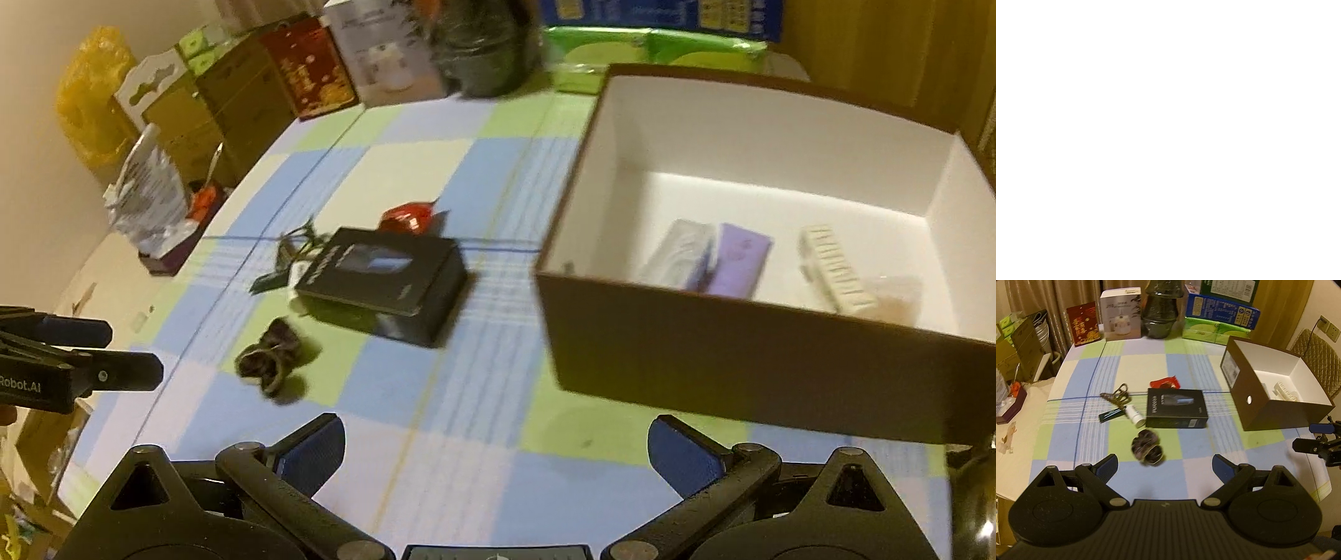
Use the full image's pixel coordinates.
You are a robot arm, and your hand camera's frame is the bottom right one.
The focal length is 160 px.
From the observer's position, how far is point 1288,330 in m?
0.694

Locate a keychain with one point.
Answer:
[1117,395]

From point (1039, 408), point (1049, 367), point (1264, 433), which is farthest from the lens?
point (1049, 367)

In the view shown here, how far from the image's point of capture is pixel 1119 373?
42.9cm

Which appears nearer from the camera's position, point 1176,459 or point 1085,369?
point 1176,459

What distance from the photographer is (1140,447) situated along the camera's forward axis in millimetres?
290

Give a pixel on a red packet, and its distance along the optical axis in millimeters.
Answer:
(1166, 383), 381 millimeters

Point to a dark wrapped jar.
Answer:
(1161, 312)

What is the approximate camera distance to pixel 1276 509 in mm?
46

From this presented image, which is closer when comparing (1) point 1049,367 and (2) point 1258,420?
(2) point 1258,420

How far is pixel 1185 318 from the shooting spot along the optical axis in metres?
0.488

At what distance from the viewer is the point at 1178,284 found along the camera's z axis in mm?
375

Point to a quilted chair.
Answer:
[1317,358]

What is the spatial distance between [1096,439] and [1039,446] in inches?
5.92

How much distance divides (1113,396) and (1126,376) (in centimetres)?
8.1

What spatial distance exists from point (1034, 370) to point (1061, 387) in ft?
2.792

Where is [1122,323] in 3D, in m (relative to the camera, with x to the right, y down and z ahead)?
(-0.147, -0.324, 0.474)

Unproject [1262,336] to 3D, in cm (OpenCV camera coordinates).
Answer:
(58.1, -48.7, 74.5)

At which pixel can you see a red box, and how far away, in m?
(1083, 324), 0.432 m

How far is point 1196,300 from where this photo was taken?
42.6 cm

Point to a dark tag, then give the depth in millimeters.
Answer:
(1110, 415), 343 millimeters

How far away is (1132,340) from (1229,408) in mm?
410

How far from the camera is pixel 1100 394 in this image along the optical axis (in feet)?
1.237
